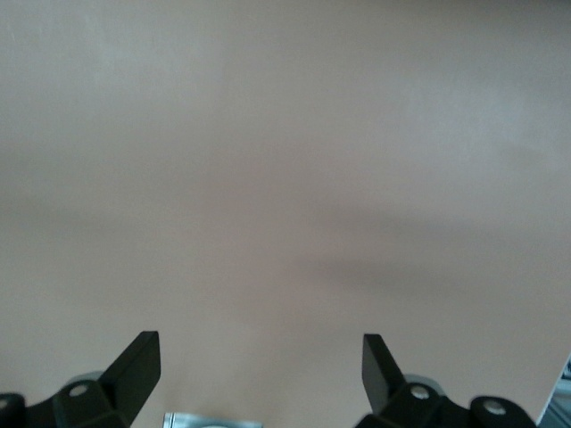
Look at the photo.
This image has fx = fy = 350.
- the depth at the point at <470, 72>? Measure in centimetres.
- 52.5 centimetres
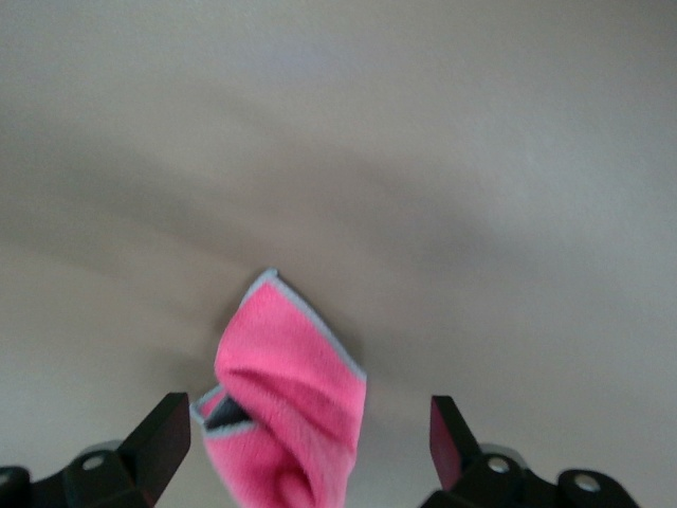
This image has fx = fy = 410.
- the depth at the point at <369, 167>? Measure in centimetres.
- 23.3 centimetres
